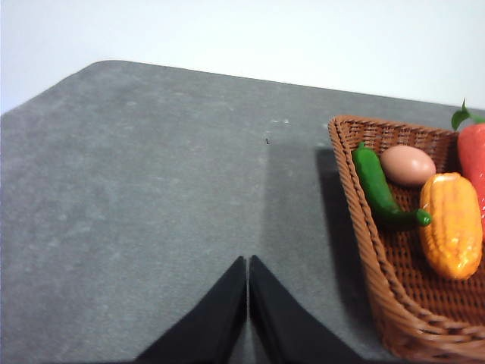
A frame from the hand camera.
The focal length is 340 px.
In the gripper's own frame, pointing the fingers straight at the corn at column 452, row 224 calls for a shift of 15.8 cm right and 5.4 cm down.
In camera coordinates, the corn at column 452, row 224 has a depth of 26.9 cm.
